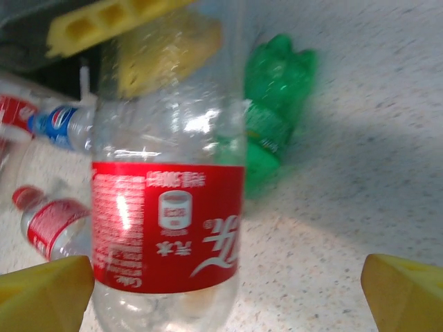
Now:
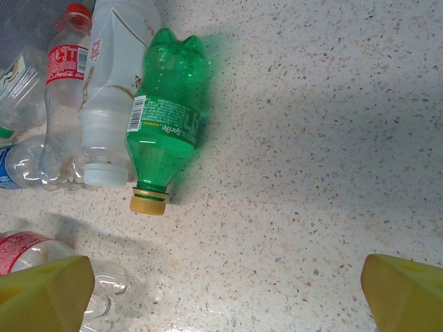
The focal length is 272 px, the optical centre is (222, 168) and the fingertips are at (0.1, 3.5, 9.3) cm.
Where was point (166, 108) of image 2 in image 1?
[270, 120]
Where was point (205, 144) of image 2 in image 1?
[287, 164]
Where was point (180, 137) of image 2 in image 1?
[274, 154]
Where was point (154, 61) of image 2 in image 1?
[265, 68]
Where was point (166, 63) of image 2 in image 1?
[278, 73]
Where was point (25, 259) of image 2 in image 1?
[68, 229]
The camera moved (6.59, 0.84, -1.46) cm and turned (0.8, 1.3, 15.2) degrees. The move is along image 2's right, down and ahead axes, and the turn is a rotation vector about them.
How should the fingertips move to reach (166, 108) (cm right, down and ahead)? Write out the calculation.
In image 1: (270, 120)
Lens distortion: small
Without the rotation = (270, 120) rotated by (-0.8, -1.3, -15.2) degrees = (250, 114)
Disparity in x = 250 - 166 = 84 px
Pixels from centre = 250 - 222 = 28 px
Depth = (focal length * move right - pixels from centre * move ahead) / disparity = (272 * 6.59 - 28 * (-1.46)) / 84 = (1792.48 - (-40.88)) / 84 = 1833.36 / 84 = 21.8 cm
Right of the camera = (x - centre x) * depth / focal length = (166 - 222) * 21.8 / 272 = -4.5 cm
Down from the camera = (y - centre y) * depth / focal length = (108 - 168) * 21.8 / 272 = -4.8 cm
From the fingertips = (right, down, depth) - fingertips = (-4.5, -4.8, 21.8) - (0.1, 3.5, 9.3) = (-4.6, -8.3, 12.5) cm
Would the fingertips close on that exact spot? no
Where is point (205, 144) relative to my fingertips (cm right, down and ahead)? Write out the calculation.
In image 1: (287, 164)
Lens distortion: small
Without the rotation = (287, 164) rotated by (-0.8, -1.3, -15.2) degrees = (278, 152)
Disparity in x = 278 - 205 = 73 px
Pixels from centre = 278 - 222 = 56 px
Depth = (focal length * move right - pixels from centre * move ahead) / disparity = (272 * 6.59 - 56 * (-1.46)) / 73 = (1792.48 - (-81.76)) / 73 = 1874.24 / 73 = 25.7 cm
Right of the camera = (x - centre x) * depth / focal length = (205 - 222) * 25.7 / 272 = -1.6 cm
Down from the camera = (y - centre y) * depth / focal length = (144 - 168) * 25.7 / 272 = -2.3 cm
From the fingertips = (right, down, depth) - fingertips = (-1.6, -2.3, 25.7) - (0.1, 3.5, 9.3) = (-1.7, -5.8, 16.4) cm
Would the fingertips close on that exact spot? no
